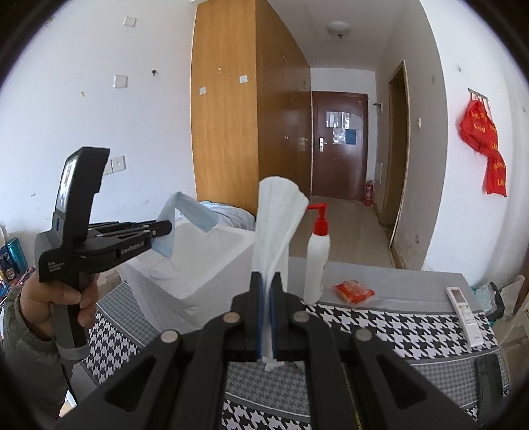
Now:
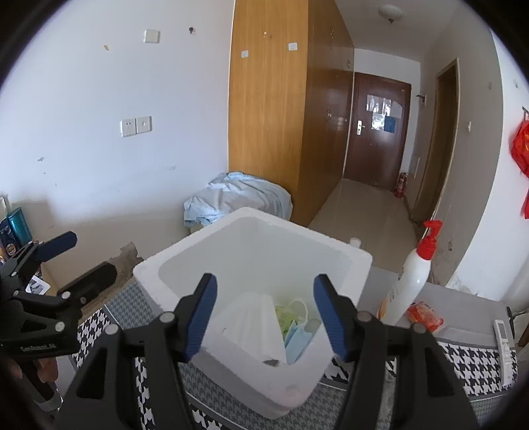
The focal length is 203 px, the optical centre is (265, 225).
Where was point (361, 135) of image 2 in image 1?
[324, 151]
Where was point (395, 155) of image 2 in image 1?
[360, 165]
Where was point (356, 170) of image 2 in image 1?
[323, 186]
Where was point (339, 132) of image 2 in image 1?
[300, 152]
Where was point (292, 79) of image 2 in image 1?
[244, 110]
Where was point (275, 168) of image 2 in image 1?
[238, 194]
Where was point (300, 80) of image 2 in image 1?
[251, 110]
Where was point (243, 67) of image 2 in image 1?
[202, 103]
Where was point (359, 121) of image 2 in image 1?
[321, 139]
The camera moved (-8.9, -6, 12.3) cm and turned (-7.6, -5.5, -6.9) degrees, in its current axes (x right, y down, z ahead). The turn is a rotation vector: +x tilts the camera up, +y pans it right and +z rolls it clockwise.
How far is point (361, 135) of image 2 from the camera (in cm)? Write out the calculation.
Match in image 1: (324, 151)
Lens distortion: too large to triangulate
Estimated depth ≈ 300.4 cm
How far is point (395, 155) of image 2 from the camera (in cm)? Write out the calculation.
Match in image 1: (360, 165)
Lens distortion: too large to triangulate
Estimated depth ≈ 284.0 cm
